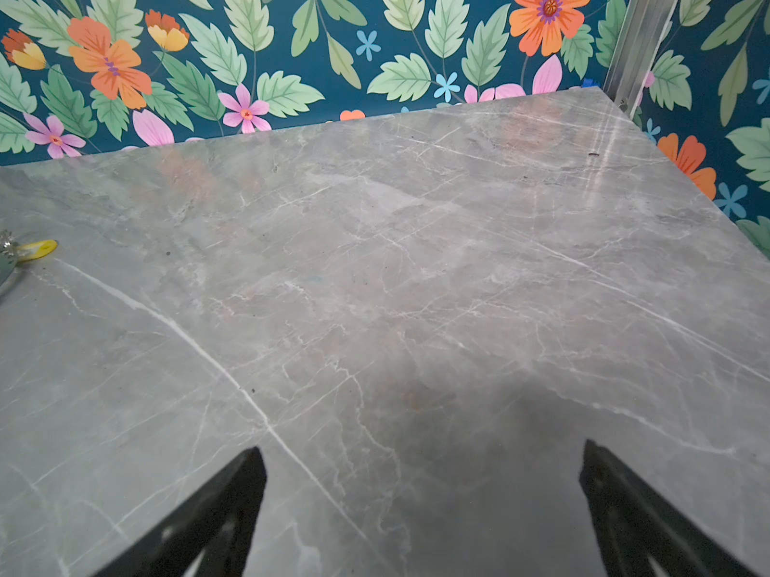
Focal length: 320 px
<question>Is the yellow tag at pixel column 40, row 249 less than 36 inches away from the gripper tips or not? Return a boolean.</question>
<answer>True</answer>
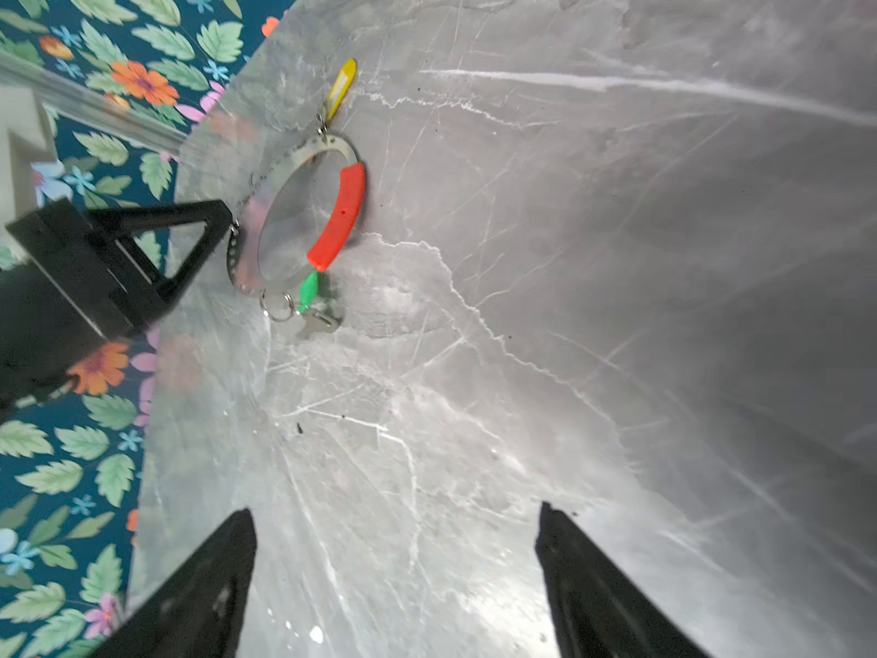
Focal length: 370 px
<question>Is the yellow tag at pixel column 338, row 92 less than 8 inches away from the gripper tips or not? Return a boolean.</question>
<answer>False</answer>
